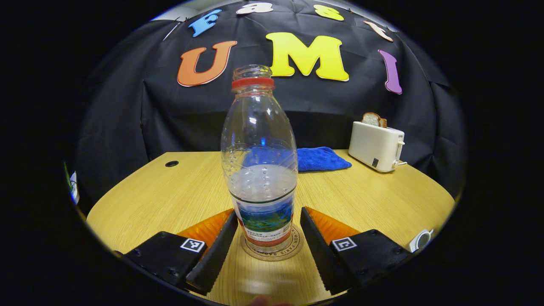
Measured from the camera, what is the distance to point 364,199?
21.6 cm

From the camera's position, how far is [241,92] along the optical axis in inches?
3.27

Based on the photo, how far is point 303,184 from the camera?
295 mm

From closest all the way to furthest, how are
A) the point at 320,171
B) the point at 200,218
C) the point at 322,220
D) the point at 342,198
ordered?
the point at 322,220 < the point at 200,218 < the point at 342,198 < the point at 320,171

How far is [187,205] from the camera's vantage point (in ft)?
0.686

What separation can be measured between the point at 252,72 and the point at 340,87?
1.684ft

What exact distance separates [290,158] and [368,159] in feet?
1.294

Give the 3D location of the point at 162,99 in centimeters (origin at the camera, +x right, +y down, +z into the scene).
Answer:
(-50.3, -30.2, 43.2)

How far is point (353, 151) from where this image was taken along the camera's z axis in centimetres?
42.8

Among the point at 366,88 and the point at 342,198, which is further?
the point at 366,88

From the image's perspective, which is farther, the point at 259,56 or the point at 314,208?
the point at 259,56

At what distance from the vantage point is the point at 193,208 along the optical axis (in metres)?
0.204

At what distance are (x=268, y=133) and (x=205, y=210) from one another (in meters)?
0.209

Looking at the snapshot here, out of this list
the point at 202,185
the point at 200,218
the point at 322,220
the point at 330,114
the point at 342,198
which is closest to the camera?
the point at 322,220

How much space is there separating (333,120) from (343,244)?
509 mm

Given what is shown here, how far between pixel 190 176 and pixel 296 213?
0.294 metres

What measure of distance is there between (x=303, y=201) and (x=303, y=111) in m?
0.357

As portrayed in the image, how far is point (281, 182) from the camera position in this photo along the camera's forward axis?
0.093 meters

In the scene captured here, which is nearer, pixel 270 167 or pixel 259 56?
pixel 270 167

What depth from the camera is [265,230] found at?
105mm

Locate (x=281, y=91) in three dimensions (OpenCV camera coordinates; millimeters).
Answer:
(39, -261, 427)

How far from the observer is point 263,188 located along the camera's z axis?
0.294 feet

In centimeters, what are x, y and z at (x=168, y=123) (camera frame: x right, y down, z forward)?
(-46.9, -17.3, 48.2)
